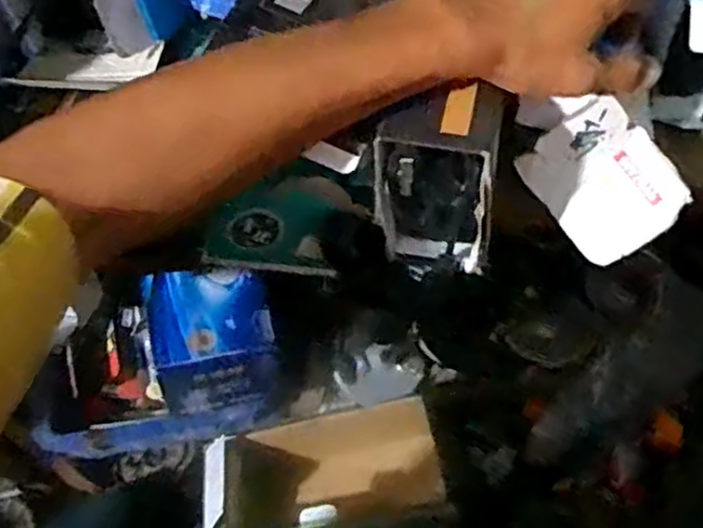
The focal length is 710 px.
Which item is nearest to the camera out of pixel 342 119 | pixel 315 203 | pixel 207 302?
pixel 342 119

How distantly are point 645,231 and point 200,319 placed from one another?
37.8 cm

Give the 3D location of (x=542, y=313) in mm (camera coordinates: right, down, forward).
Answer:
(223, 58, 843)

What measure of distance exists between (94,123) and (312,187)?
0.17m

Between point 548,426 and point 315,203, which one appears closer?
point 315,203

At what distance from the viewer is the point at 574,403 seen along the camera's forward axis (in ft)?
2.83

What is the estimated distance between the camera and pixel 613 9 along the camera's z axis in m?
0.41

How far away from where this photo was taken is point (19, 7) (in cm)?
54.0

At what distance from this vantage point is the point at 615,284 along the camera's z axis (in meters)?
0.83

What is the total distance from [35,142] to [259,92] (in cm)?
11.0

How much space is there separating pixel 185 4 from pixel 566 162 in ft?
1.04

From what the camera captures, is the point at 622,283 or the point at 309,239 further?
the point at 622,283

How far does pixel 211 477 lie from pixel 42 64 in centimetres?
48.3

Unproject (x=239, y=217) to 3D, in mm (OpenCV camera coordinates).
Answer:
(-76, -31, 478)

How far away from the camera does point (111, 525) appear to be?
2.934 feet

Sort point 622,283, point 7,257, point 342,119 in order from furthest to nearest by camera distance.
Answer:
1. point 622,283
2. point 342,119
3. point 7,257

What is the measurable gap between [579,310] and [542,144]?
1.282 feet

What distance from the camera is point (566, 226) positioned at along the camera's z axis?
53.5 centimetres

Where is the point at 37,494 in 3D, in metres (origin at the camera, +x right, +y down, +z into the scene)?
(-0.391, 0.287, 0.864)

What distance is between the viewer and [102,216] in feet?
1.12

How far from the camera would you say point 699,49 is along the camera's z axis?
0.50 m

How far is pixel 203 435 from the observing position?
820mm

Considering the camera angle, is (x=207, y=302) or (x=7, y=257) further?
(x=207, y=302)
